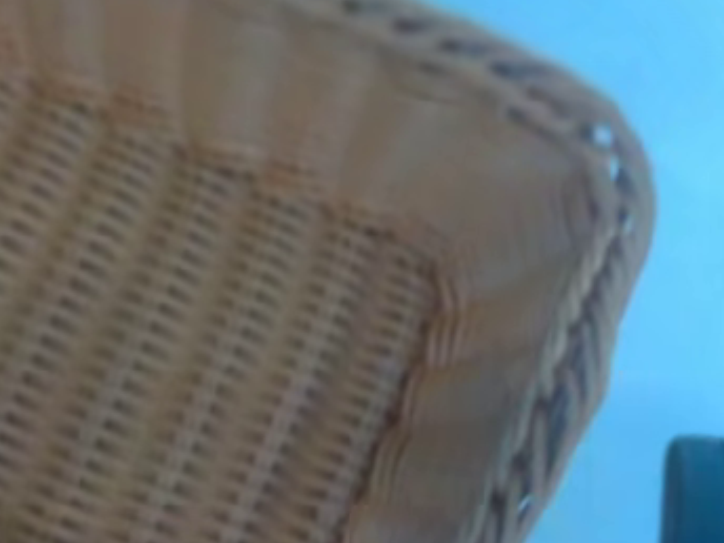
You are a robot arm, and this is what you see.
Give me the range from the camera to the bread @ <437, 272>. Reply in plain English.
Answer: I'd need a view that shows the bread, and this one doesn't.
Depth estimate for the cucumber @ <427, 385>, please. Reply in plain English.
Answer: There isn't a cucumber in this view.
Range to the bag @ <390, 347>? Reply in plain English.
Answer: No bag in view, so I can't say.
whats closer to the camera the basket @ <129, 331> or the spot at pixel <392, 45>
Reply in plain English.
Answer: The spot at pixel <392, 45>, by the look of it.
Give me the depth of the spot at pixel <97, 118>. Reply in plain English.
Answer: The depth is 14.8 inches.
